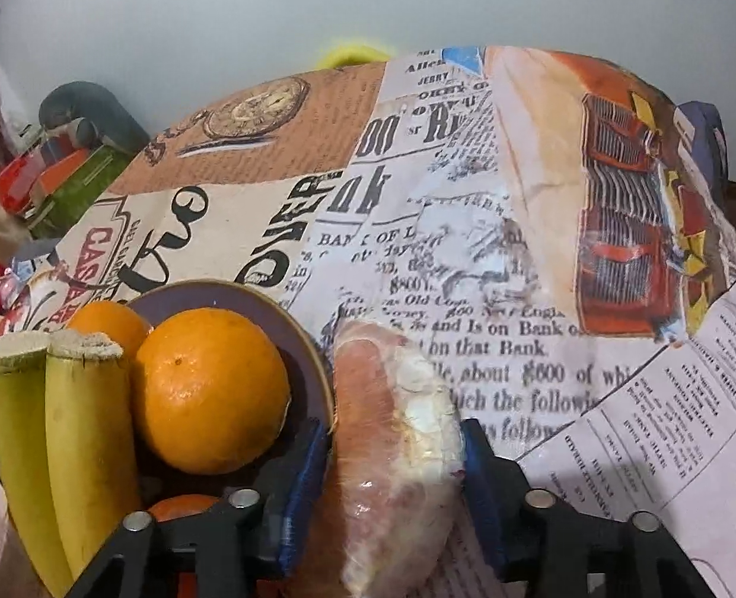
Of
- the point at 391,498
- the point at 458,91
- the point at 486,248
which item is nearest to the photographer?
the point at 391,498

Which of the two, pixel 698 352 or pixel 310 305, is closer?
pixel 698 352

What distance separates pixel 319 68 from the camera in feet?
3.257

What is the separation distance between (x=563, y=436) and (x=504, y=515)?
0.054m

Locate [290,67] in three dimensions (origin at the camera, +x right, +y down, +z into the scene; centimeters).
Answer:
(-25.7, -76.1, 100.8)

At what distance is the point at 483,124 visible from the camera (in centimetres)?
23.1

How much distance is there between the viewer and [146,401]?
105 millimetres

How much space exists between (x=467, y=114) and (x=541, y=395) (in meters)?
0.227

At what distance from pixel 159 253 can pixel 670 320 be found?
0.347 metres

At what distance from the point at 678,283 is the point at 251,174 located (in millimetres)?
331

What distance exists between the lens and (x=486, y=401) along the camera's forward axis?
12.2 centimetres

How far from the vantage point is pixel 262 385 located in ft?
0.386

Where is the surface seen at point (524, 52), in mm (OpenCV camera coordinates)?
(149, -252, 282)

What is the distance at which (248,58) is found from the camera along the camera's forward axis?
38.79 inches

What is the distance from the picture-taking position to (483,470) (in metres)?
0.082

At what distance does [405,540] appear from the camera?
8.1cm

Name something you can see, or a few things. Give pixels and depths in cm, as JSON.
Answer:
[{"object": "plastic-wrapped grapefruit wedge", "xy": [393, 471], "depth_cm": 9.3}, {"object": "dark purple plate", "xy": [202, 299], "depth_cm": 18.2}]

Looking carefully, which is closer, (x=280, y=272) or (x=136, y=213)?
(x=280, y=272)
